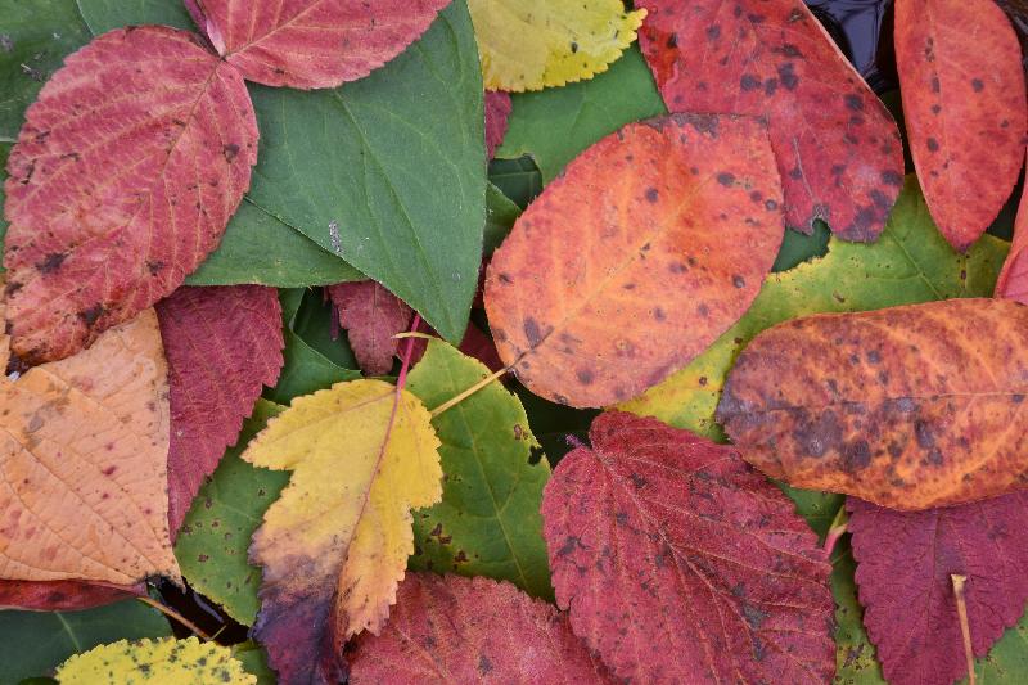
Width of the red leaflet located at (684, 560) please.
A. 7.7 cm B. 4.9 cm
B. 4.9 cm
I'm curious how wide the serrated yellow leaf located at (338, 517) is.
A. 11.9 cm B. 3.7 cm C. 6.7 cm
B. 3.7 cm
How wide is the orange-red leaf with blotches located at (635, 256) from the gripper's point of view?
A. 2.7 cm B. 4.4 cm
B. 4.4 cm
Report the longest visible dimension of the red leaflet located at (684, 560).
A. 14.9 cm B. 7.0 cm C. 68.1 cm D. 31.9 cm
B. 7.0 cm
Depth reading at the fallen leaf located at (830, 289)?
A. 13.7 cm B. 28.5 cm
B. 28.5 cm
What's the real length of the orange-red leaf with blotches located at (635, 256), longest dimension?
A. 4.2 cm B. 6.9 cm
B. 6.9 cm
